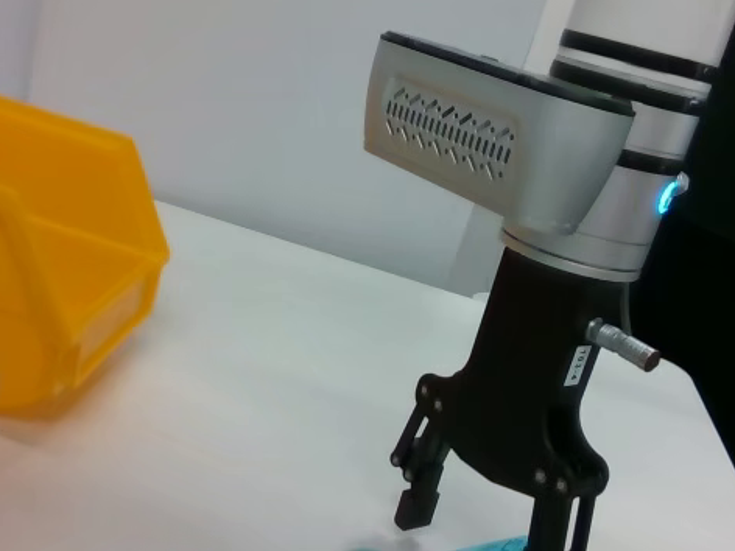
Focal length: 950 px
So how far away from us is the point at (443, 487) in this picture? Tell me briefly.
Somewhere near 20 inches.
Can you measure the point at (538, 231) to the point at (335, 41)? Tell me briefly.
20 inches
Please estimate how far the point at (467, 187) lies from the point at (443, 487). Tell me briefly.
9 inches
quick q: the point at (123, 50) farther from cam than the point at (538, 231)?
yes
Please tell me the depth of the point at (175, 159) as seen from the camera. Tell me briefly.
Looks like 32 inches.
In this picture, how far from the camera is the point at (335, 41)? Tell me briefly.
Depth: 31 inches.
